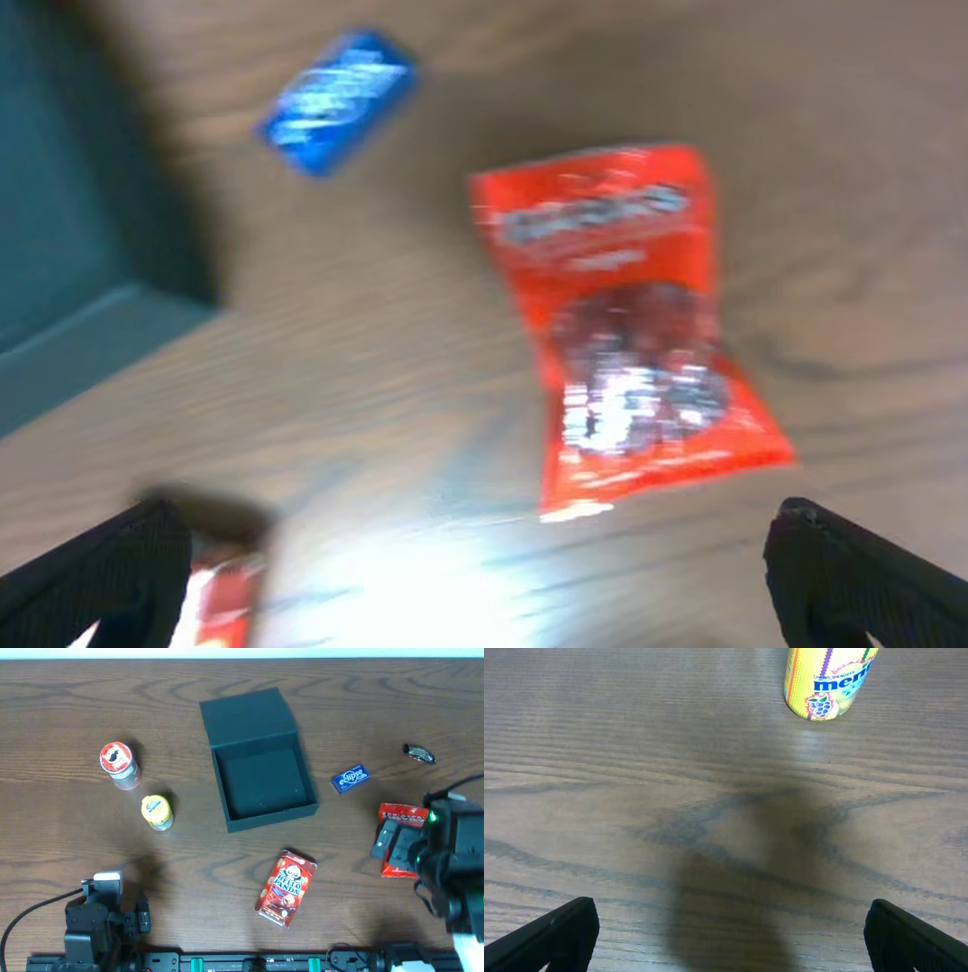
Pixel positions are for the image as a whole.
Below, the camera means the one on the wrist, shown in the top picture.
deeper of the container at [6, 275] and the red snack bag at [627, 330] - the container
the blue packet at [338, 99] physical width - 43 mm
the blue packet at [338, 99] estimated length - 81 mm
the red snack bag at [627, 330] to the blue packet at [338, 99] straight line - 183 mm
